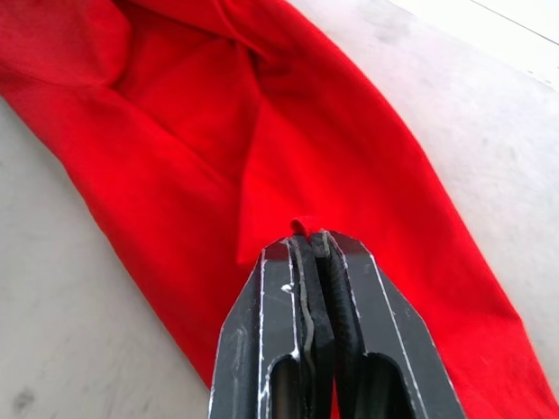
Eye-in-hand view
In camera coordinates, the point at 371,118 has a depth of 166 millimeters.
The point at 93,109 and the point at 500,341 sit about 213 millimeters from each other.
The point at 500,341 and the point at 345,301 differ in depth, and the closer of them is the point at 345,301.
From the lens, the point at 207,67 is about 195 millimeters away.
